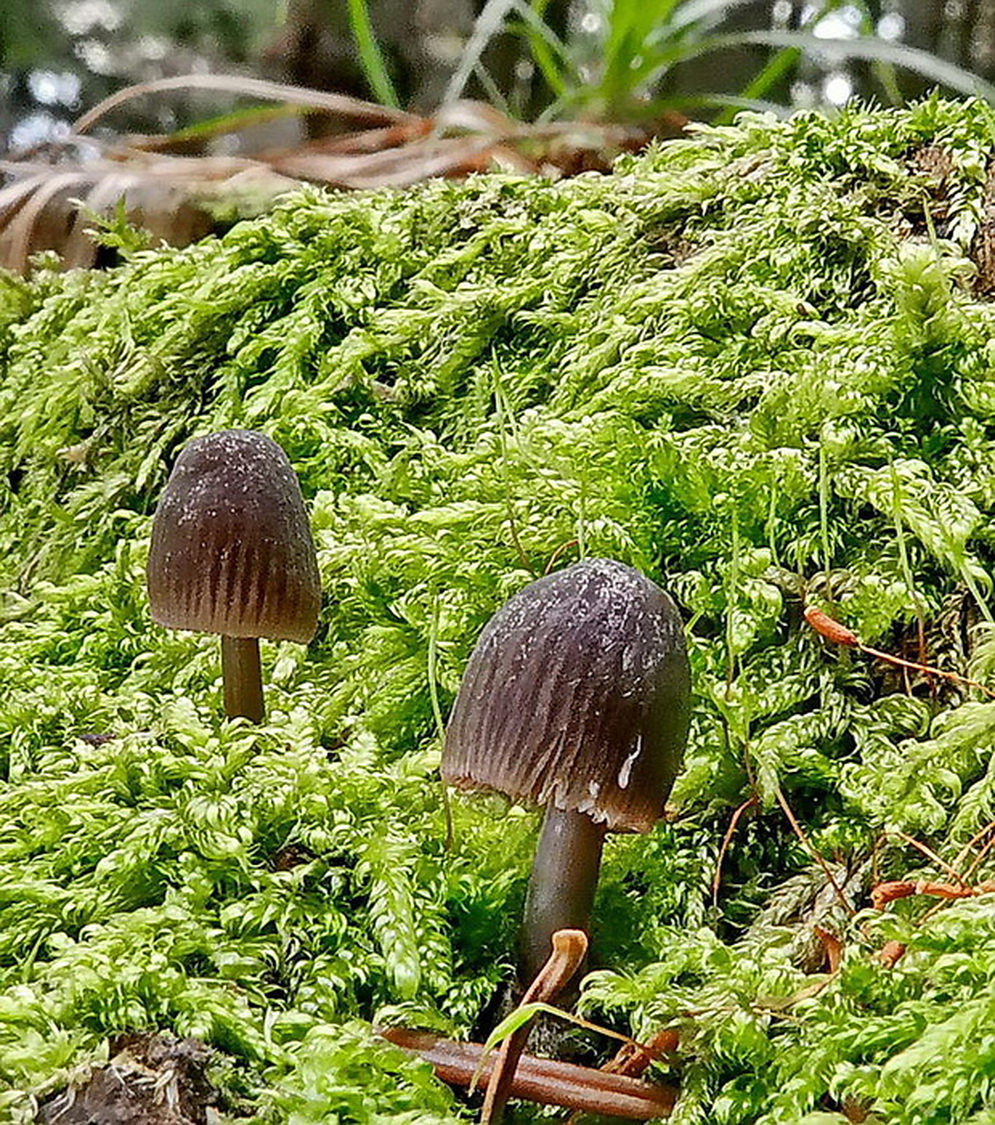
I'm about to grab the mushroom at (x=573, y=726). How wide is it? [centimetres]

1.6 cm.

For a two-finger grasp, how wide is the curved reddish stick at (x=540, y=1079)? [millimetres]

3 mm.

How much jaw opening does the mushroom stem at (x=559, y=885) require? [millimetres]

5 mm.

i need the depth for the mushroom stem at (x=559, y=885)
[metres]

0.129 m.

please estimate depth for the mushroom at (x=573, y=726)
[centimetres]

12.2 cm.

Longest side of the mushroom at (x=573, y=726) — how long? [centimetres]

3.0 cm.

